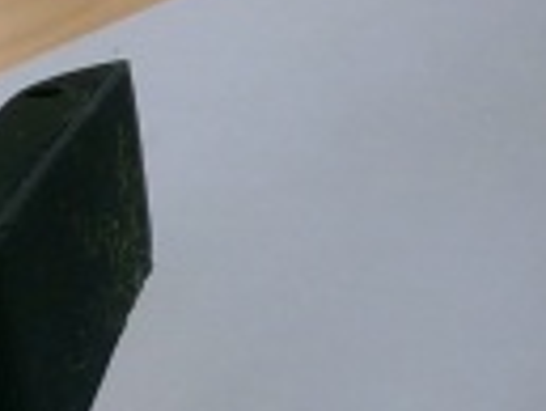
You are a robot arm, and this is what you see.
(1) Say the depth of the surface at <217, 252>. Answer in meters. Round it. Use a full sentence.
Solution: The camera sees the surface at <217, 252> at a depth of 0.37 m.
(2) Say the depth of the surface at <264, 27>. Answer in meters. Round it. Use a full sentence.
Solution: The camera sees the surface at <264, 27> at a depth of 0.48 m.
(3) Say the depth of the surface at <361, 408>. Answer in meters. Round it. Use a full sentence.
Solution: The camera sees the surface at <361, 408> at a depth of 0.32 m.
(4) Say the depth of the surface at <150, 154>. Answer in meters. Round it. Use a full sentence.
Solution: The camera sees the surface at <150, 154> at a depth of 0.41 m.
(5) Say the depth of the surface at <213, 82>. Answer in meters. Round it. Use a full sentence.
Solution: The camera sees the surface at <213, 82> at a depth of 0.45 m.
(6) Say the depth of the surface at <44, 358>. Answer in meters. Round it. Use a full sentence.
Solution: The camera sees the surface at <44, 358> at a depth of 0.09 m.
